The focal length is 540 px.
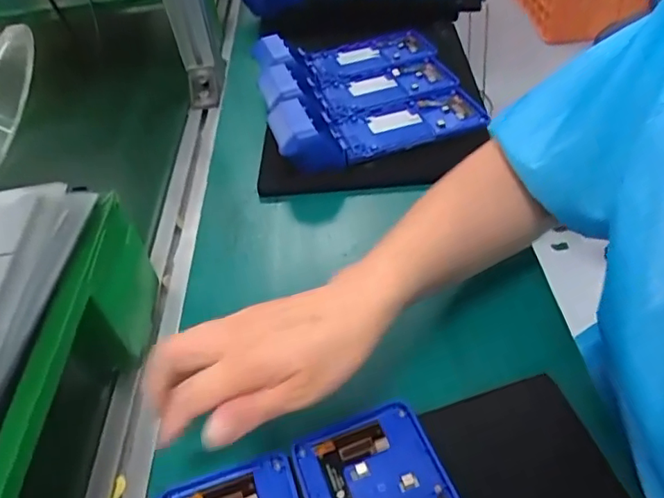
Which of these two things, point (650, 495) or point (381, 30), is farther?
point (381, 30)

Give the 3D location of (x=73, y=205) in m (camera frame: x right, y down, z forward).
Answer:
(-0.179, -0.030, 0.376)

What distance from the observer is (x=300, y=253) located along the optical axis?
0.533 m

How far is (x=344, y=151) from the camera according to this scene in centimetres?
54.8

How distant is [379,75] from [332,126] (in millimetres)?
125

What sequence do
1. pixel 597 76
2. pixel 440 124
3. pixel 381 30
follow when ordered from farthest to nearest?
1. pixel 381 30
2. pixel 440 124
3. pixel 597 76

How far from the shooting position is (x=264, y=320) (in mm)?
307

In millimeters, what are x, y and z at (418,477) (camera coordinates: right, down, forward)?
(51, 134, 319)

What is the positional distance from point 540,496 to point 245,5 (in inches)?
28.99

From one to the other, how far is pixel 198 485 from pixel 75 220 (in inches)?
7.46

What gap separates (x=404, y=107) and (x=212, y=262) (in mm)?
274

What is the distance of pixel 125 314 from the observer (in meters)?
0.397

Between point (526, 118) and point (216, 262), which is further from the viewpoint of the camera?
point (216, 262)

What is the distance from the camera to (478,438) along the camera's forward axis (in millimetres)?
348

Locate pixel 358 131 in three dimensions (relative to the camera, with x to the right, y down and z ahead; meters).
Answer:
(0.028, -0.125, 0.579)

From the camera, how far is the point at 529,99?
37.2 cm

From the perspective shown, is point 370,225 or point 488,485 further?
point 370,225

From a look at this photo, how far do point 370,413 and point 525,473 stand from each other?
10.1 centimetres

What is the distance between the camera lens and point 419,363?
0.405 metres

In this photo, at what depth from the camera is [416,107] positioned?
0.597 meters

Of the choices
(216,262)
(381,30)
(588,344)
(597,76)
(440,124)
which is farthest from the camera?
(381,30)

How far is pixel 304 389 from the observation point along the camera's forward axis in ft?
0.956

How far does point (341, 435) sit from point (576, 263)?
369mm
